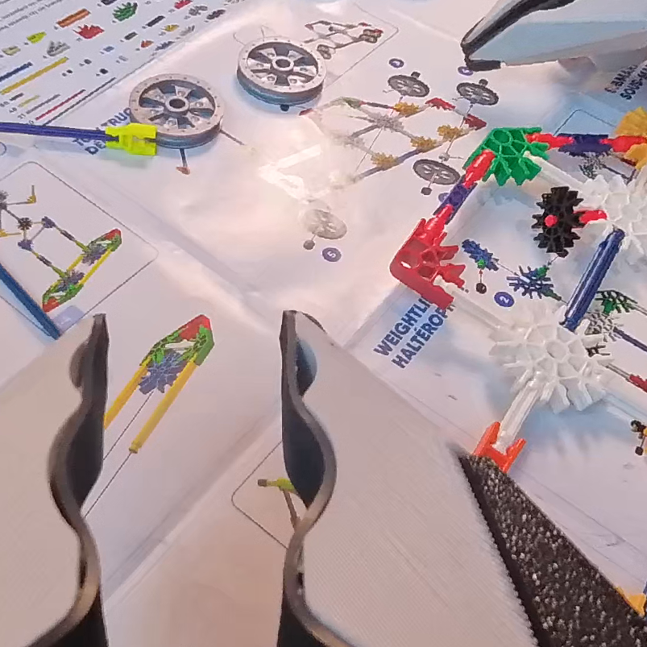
What is the distance between the camera and pixel [557, 571]?

3.2 inches

How long would a straight line from pixel [8, 545] to pixel [557, 571] be?

2.6 inches

Given pixel [8, 545] and pixel [173, 512], return the one closer to the camera.

pixel [8, 545]

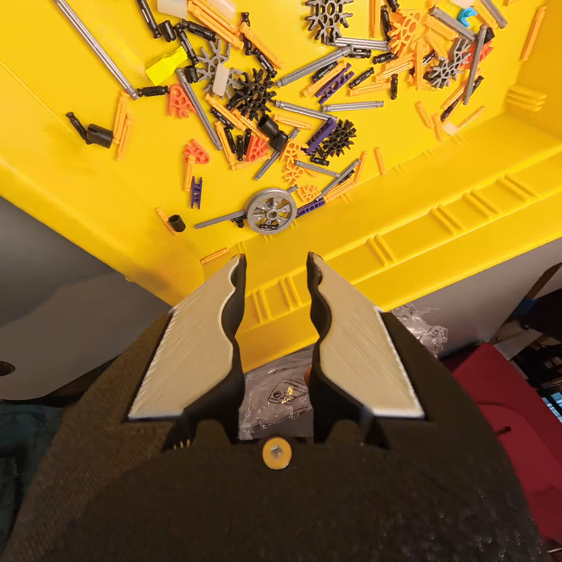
What is the distance between the camera and pixel [323, 396]?

2.8 inches

How long would a straight line from pixel [246, 66] to pixel [329, 53] be?

1.7 inches

Given pixel [28, 98] and pixel [549, 250], return the one closer to the camera.

pixel [28, 98]

